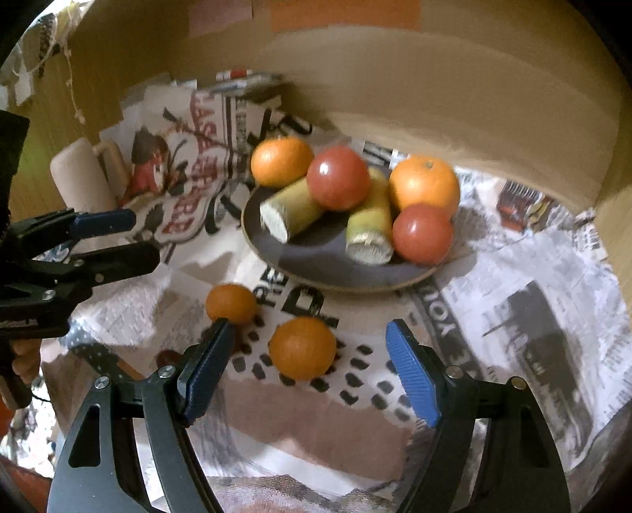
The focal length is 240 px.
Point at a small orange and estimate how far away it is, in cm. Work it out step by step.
Location: (301, 348)
Edge pixels: (273, 363), (333, 334)
Apparent size = sqrt((333 - 273)^2 + (363 - 334)^2) = 67 px
True size ≈ 3.5 cm
Distance from the camera = focal length * true size / apparent size = 240 * 3.5 / 67 = 12.5 cm
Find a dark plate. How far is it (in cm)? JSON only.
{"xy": [312, 259], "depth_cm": 18.3}
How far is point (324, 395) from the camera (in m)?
0.121
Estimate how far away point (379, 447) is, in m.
0.097
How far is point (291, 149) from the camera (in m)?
0.202
